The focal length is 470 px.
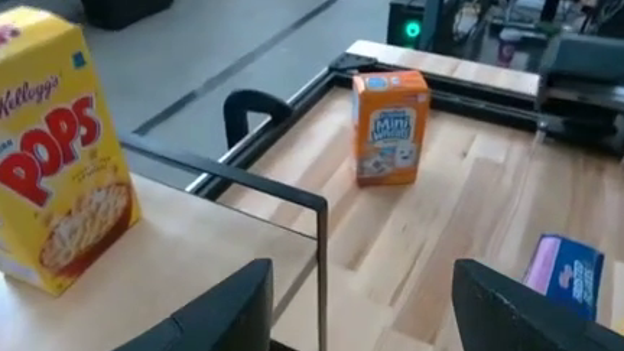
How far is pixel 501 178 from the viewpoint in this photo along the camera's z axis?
56.0 centimetres

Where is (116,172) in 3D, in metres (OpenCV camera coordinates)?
(-0.110, -0.001, 0.267)

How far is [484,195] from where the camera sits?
534mm

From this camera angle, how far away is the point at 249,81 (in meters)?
2.726

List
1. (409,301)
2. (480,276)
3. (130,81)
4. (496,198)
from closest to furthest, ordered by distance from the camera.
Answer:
(480,276) → (409,301) → (496,198) → (130,81)

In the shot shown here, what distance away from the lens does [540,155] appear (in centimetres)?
59.7

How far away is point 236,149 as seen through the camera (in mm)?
585

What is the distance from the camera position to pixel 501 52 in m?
2.426

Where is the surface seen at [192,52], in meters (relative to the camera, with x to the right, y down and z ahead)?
(-0.764, -0.787, 3.079)

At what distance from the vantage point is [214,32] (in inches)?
131.97

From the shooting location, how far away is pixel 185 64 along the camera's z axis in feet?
9.635

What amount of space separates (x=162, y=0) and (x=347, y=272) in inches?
147.30

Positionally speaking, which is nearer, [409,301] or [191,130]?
[409,301]

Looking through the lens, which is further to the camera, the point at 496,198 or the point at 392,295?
the point at 496,198

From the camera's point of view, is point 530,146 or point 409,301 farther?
point 530,146

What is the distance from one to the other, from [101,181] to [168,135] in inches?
83.31

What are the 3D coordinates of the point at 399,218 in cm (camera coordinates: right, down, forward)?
(9.6, 4.8, 50.8)

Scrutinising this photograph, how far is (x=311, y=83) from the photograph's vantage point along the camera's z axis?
72.5 cm

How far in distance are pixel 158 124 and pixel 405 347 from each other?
2.186 m

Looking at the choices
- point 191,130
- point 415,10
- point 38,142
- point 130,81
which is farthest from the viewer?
point 130,81

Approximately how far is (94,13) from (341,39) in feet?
5.745

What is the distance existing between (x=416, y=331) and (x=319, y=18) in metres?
3.407

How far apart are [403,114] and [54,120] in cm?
35.2
